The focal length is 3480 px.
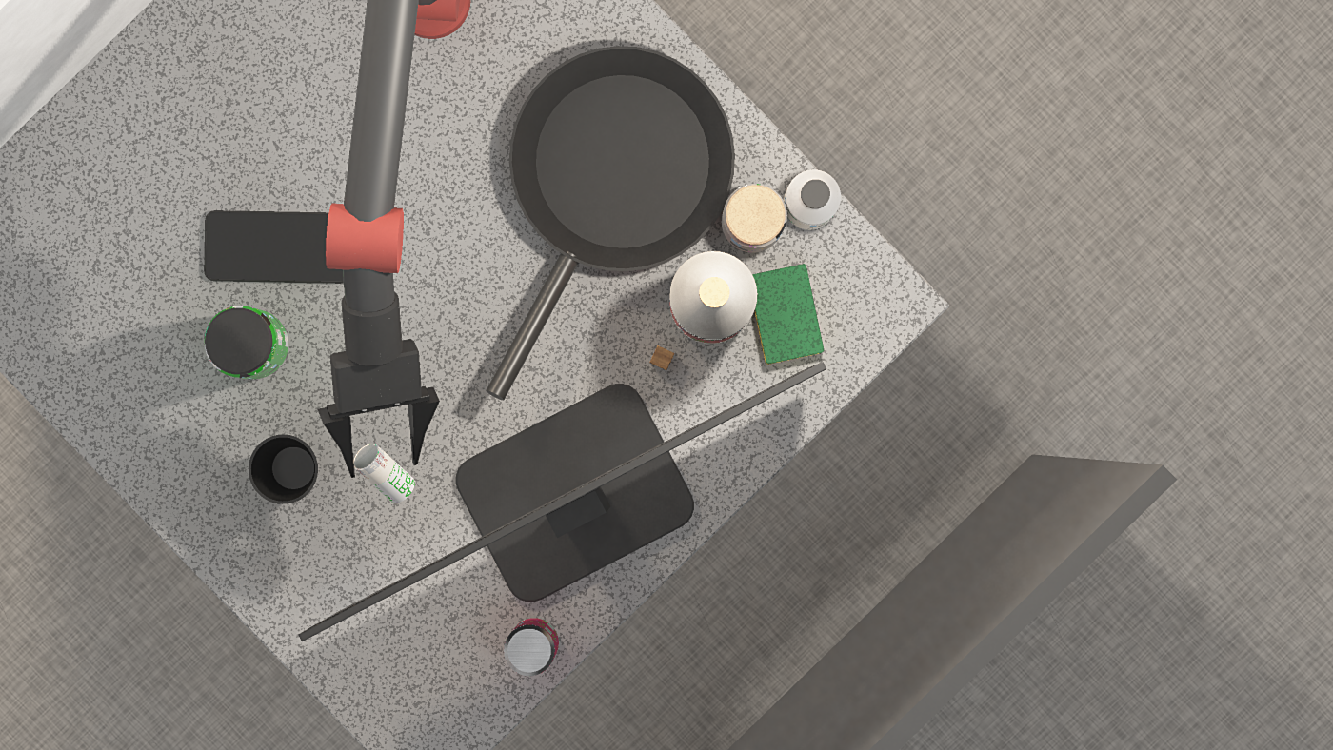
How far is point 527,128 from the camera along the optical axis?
371.4 centimetres

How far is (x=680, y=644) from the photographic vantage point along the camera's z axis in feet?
15.043

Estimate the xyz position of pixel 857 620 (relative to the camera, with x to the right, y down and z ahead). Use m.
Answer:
(0.251, 0.323, 4.586)

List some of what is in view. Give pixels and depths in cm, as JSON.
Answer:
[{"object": "sponge", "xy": [786, 314], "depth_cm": 370.0}, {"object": "jar", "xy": [754, 218], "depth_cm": 361.0}]

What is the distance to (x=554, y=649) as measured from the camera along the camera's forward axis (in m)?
3.603

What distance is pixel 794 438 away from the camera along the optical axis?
12.258 ft

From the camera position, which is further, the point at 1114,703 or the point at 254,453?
the point at 1114,703

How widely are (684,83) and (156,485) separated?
0.711 meters

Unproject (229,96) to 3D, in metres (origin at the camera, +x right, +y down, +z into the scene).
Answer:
(-0.469, -0.299, 3.742)

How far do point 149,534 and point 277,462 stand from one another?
0.903 metres

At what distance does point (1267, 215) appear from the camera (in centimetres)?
459.3

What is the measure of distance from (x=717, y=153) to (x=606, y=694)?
1.093 meters

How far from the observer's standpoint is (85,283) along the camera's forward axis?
3.739 m

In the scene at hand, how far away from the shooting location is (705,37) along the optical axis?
459.7 cm

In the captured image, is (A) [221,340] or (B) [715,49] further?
(B) [715,49]

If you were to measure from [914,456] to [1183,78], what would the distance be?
0.613 m

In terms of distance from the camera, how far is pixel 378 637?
373.3 cm
